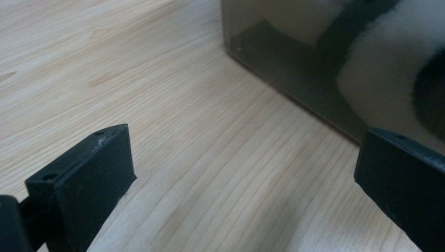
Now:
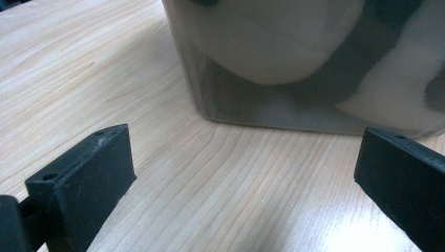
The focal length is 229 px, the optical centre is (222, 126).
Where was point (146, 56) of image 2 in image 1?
out of view
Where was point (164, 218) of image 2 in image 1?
[270, 108]
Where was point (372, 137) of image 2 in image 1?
on the gripper
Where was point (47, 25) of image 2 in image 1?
out of view
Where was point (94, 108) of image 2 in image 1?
[192, 28]
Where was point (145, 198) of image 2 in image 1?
[251, 93]
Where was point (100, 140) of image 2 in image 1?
on the gripper
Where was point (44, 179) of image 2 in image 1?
on the gripper
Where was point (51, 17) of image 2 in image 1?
out of view
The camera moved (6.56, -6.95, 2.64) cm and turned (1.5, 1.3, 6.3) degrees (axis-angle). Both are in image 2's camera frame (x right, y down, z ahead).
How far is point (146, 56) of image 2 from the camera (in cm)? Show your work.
In image 1: out of view, so can't triangulate
Estimated depth ≈ 23.9 cm
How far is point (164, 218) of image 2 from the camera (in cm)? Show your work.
In image 1: (270, 108)
Lens distortion: small
With the camera's turn undone = (270, 108) rotated by (-1.5, -1.3, -6.3) degrees = (263, 109)
Disparity in y = 109 − 218 = -109 px
Pixels from centre = 109 − 126 = -17 px
Depth = (focal length × move down − pixels from centre × move ahead) ÷ disparity = (229 × (-6.95) − (-17) × 2.64) ÷ (-109) = (-1591.55 − (-44.88)) ÷ (-109) = -1546.67 ÷ (-109) = 14.2 cm
